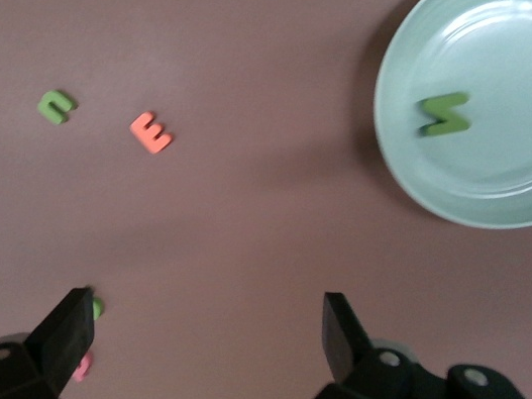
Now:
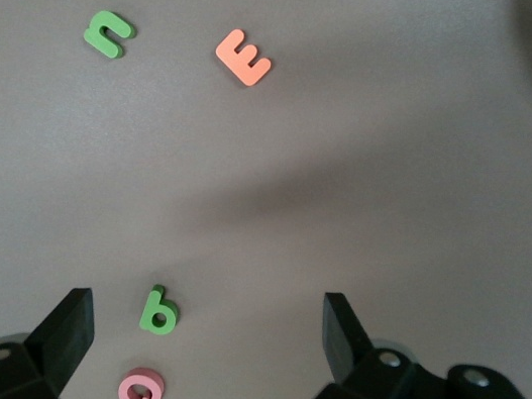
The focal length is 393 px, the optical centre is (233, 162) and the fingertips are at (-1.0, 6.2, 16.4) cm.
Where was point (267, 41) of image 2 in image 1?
[168, 122]
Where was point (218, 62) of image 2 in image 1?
[132, 134]
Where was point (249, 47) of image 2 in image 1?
[155, 126]
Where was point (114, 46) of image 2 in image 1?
[59, 116]
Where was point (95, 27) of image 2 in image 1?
[45, 102]
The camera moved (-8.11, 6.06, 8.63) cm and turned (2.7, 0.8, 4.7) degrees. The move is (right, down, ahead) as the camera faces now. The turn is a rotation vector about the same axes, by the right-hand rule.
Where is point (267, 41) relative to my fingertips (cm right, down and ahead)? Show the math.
Same point in image 1: (168, 122)
Lens distortion: small
Without the rotation = (168, 122) rotated by (-2.7, -0.8, -4.7) degrees = (160, 146)
Shift in x = 160 - 267 = -107 px
Pixels from centre = 160 - 233 = -73 px
Depth = (focal length * move right - pixels from centre * move ahead) / shift = (393 * (-8.11) - (-73) * 8.63) / (-107) = (-3187.23 - (-629.99)) / (-107) = -2557.24 / (-107) = 23.9 cm
Right of the camera = (x - centre x) * depth / focal length = (267 - 233) * 23.9 / 393 = 2.1 cm
Down from the camera = (y - centre y) * depth / focal length = (41 - 162) * 23.9 / 393 = -7.4 cm
Offset = (right, down, depth) - fingertips = (2.1, -7.4, 23.9) - (-1.0, 6.2, 16.4) = (3.1, -13.6, 7.5) cm
Between the fingers? no
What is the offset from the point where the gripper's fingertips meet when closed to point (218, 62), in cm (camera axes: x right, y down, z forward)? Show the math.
Same point in image 1: (132, 134)
Lens distortion: small
Without the rotation = (132, 134) rotated by (-2.7, -0.8, -4.7) degrees = (125, 161)
Shift in y = 161 - 62 = 99 px
Pixels from centre = 161 - 162 = -1 px
Depth = (focal length * move down - pixels from centre * move ahead) / shift = (393 * 6.06 - (-1) * 8.63) / 99 = (2381.58 - (-8.63)) / 99 = 2390.21 / 99 = 24.1 cm
Right of the camera = (x - centre x) * depth / focal length = (218 - 233) * 24.1 / 393 = -0.9 cm
Down from the camera = (y - centre y) * depth / focal length = (62 - 162) * 24.1 / 393 = -6.1 cm
Offset = (right, down, depth) - fingertips = (-0.9, -6.1, 24.1) - (-1.0, 6.2, 16.4) = (0.1, -12.3, 7.7) cm
Between the fingers? no
